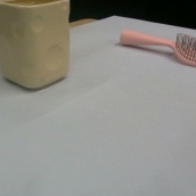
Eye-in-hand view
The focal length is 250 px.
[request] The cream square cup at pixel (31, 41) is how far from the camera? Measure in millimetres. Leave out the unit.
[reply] 288
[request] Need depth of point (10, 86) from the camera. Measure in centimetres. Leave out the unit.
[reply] 33.5
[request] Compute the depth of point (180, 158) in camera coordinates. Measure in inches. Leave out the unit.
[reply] 9.3
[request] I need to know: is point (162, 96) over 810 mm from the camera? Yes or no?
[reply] no
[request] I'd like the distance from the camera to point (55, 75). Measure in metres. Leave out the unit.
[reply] 0.338
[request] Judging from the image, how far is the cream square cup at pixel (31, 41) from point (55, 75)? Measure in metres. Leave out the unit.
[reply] 0.065
